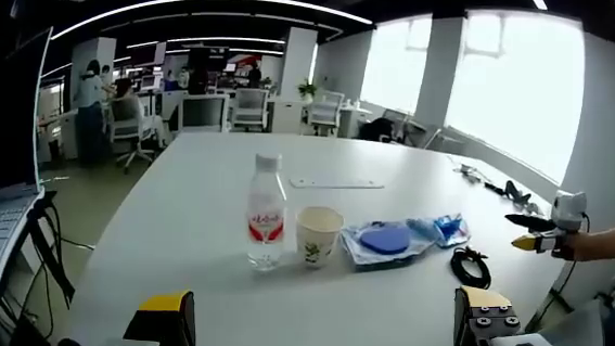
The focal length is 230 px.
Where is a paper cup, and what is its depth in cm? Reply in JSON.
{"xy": [318, 234], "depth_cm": 31.7}
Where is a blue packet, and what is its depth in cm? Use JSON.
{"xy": [441, 227], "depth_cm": 47.5}
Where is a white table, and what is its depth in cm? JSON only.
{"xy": [219, 341], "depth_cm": 21.2}
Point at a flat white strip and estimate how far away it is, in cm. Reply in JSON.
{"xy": [336, 184], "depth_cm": 66.7}
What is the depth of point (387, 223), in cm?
49.4
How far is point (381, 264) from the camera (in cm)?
38.6
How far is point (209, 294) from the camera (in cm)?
27.0
